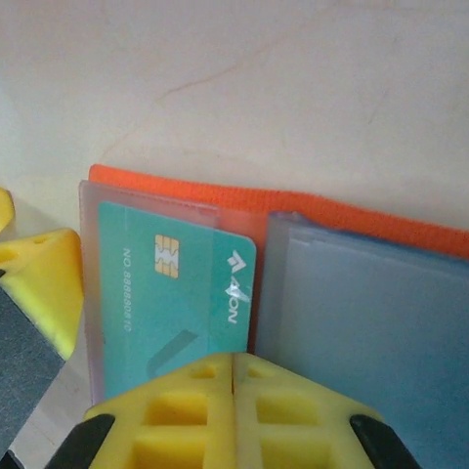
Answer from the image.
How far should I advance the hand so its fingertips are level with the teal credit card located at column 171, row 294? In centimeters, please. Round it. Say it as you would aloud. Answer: two centimetres
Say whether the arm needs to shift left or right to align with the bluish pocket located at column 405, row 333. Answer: right
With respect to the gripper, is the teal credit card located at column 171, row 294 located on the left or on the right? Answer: left
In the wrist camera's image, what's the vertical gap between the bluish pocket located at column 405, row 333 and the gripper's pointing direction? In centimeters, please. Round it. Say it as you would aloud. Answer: up two centimetres
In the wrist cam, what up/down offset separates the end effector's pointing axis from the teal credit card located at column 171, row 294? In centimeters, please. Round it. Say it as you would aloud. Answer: up one centimetre
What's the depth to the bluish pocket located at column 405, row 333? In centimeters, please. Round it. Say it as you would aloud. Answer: eight centimetres
